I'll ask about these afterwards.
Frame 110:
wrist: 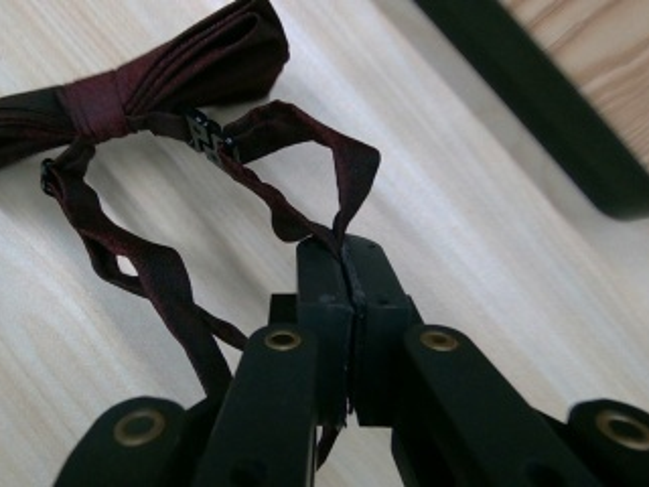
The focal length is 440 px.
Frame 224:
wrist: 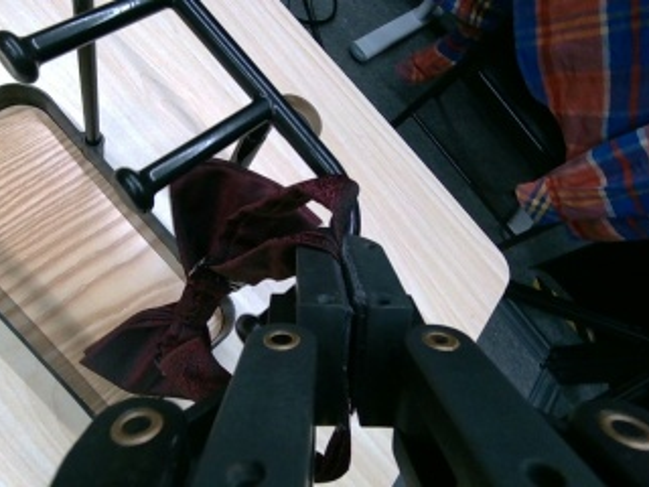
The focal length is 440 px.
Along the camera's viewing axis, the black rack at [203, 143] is 115 millimetres out.
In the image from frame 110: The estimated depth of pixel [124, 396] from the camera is 146 millimetres.
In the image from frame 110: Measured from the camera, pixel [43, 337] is 143 millimetres away.
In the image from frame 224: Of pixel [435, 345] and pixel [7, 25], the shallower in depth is pixel [435, 345].
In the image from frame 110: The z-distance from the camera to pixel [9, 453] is 137 millimetres.
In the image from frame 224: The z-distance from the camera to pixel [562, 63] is 802 millimetres.
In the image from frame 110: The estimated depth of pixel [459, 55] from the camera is 184 millimetres.
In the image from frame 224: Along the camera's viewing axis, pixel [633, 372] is 1146 millimetres out.
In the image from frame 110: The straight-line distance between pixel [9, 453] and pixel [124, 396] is 40 millimetres.
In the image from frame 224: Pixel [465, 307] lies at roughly 403 millimetres from the camera.
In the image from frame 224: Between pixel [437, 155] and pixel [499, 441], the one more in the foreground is pixel [499, 441].
